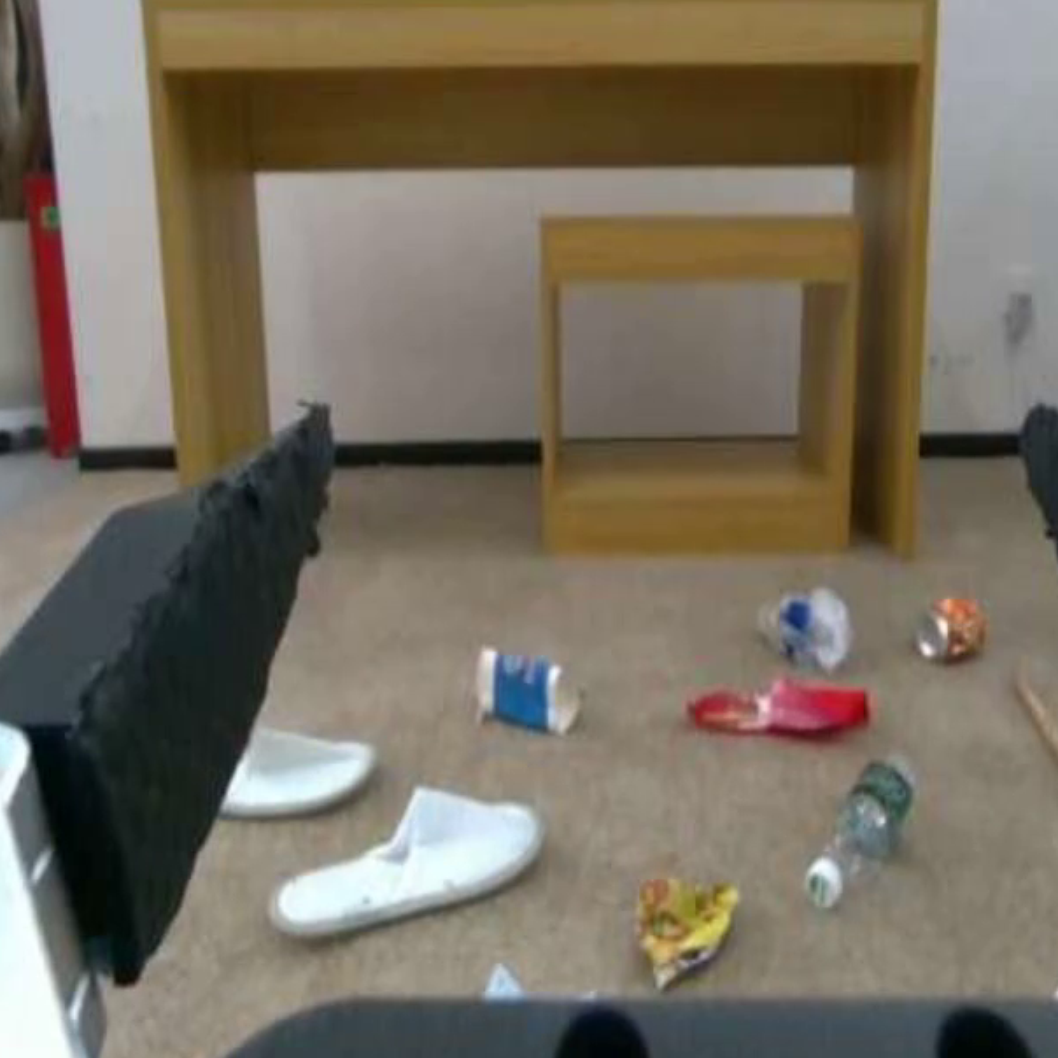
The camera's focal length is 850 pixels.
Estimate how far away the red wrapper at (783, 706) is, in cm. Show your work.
Actual span: about 22.6 cm
Edge pixels: (689, 706), (869, 706)
Apparent span = 869 - 689 = 180 px
Depth = focal length * actual span / apparent span = 850 * 22.6 / 180 = 106.7 cm
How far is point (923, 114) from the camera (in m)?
1.469
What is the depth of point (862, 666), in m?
1.225
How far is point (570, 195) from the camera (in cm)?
212.4
